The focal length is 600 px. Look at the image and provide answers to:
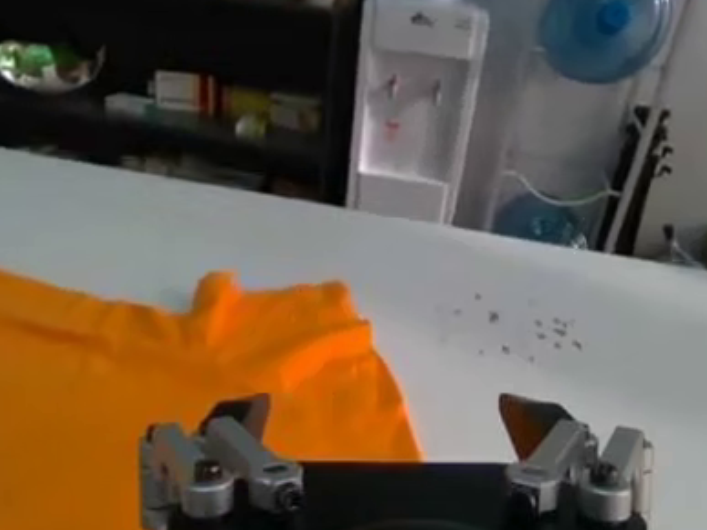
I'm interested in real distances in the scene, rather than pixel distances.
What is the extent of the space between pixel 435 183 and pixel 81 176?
1.086m

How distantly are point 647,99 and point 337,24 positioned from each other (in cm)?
92.6

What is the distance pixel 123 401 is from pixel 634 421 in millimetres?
345

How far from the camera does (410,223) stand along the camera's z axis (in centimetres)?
63.0

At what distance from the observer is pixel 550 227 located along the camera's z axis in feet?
5.607

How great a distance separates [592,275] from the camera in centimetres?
57.3

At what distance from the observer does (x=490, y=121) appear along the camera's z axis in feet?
5.994

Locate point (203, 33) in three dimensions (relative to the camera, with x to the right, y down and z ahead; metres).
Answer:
(-0.464, -0.716, 1.850)

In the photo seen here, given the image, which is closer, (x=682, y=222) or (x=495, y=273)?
(x=495, y=273)

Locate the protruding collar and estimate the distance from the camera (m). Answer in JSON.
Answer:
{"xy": [280, 317], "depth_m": 0.476}

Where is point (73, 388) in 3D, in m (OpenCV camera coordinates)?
(-0.183, 0.081, 0.392)

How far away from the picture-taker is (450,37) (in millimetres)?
1392

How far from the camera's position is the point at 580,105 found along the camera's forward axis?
1783mm

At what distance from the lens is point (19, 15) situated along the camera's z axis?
1.946 m

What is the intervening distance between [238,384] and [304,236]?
0.698ft

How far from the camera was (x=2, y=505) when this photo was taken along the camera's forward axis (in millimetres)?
315

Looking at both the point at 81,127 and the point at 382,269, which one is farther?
the point at 81,127

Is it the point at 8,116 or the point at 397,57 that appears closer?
the point at 397,57
